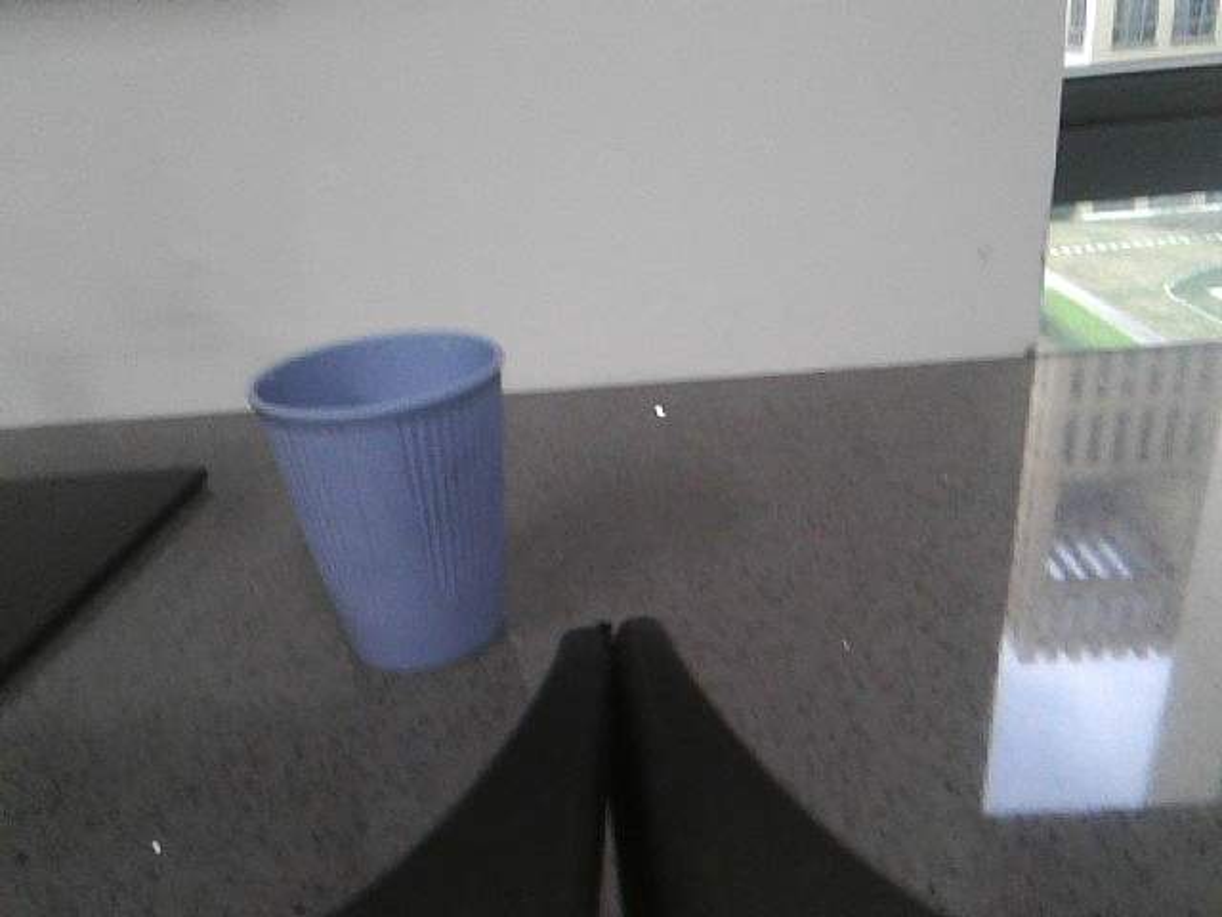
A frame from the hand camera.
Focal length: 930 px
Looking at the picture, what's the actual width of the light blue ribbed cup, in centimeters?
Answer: 6.9 cm or so.
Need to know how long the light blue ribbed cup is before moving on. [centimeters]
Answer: I'd put the light blue ribbed cup at 12.2 cm.
